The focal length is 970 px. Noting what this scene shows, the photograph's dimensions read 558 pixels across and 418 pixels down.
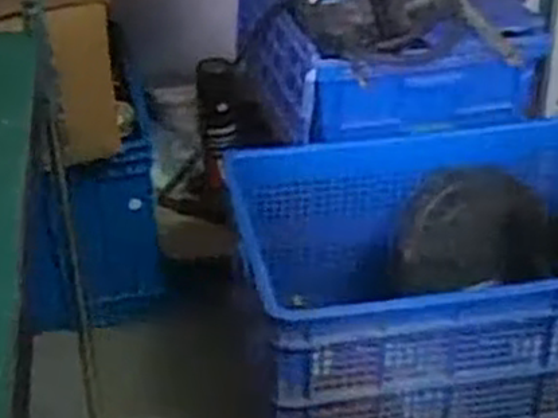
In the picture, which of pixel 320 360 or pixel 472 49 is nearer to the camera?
pixel 320 360

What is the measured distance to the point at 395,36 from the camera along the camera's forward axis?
5.345 feet

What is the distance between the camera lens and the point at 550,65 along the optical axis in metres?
1.651

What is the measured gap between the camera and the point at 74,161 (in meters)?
1.481

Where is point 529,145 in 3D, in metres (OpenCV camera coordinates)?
(0.396, -0.101, 1.570)

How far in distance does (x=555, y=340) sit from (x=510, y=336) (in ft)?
0.212

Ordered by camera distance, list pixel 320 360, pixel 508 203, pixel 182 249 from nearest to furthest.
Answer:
1. pixel 320 360
2. pixel 508 203
3. pixel 182 249

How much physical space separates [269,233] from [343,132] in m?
0.228

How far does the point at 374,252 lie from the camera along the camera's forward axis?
151.9 centimetres

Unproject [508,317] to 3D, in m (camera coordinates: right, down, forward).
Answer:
(0.288, 0.137, 1.245)

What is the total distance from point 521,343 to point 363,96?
0.509 m

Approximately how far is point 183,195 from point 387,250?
1.700 ft

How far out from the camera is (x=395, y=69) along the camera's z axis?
1.626m

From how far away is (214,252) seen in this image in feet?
5.733

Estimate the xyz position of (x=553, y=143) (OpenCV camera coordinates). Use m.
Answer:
(0.433, -0.105, 1.569)

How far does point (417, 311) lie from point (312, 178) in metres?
0.394

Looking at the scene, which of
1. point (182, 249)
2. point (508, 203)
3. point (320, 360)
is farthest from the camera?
point (182, 249)

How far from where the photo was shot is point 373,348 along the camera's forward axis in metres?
1.235

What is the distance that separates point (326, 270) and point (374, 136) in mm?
247

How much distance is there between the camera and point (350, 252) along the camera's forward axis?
1.516 meters

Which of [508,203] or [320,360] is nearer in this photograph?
[320,360]

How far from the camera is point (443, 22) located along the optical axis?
5.349 ft

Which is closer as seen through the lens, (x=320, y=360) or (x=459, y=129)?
(x=320, y=360)
